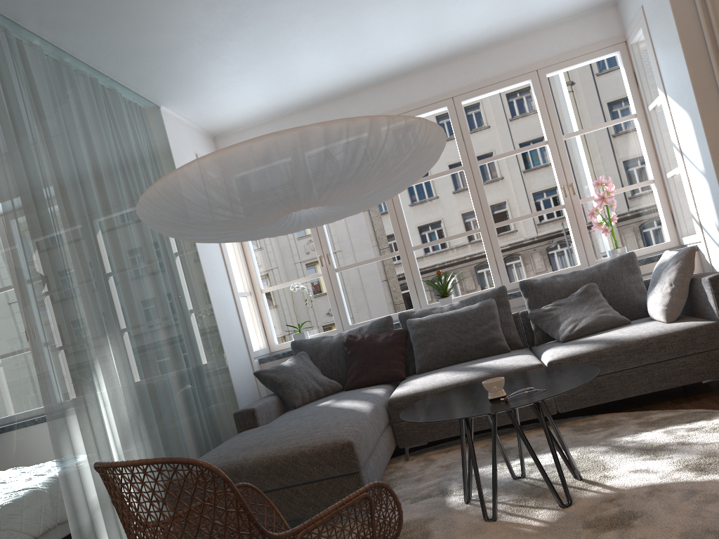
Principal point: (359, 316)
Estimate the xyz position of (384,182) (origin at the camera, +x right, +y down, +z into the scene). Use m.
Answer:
(0.11, -0.58, 2.70)

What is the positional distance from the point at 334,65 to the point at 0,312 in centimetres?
309

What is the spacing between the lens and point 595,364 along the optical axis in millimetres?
3510

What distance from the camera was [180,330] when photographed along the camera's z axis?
395cm

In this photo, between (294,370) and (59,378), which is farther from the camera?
(294,370)

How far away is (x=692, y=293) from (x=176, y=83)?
3580 millimetres

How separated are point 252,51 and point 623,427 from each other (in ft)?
10.6

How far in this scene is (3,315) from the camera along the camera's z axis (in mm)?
2511

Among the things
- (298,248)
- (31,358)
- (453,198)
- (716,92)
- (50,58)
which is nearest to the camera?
(31,358)

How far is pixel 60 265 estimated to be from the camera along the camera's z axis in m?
2.94

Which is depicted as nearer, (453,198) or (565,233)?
(565,233)

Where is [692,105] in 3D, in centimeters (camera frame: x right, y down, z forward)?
(213, -134, 396)

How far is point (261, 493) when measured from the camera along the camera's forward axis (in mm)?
2327

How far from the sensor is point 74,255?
308 centimetres

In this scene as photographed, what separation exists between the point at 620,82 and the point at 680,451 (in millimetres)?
54321

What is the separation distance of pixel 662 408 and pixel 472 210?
186ft

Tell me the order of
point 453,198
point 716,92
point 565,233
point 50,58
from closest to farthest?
point 50,58 < point 716,92 < point 565,233 < point 453,198

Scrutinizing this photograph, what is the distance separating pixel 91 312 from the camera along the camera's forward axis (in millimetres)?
3090

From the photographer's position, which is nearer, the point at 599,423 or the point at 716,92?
the point at 599,423

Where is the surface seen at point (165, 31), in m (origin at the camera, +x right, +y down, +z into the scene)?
(-1.11, -1.63, 3.54)

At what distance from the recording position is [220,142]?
5453 mm

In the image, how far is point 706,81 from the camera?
3.88 metres

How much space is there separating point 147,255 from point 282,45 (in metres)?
1.65
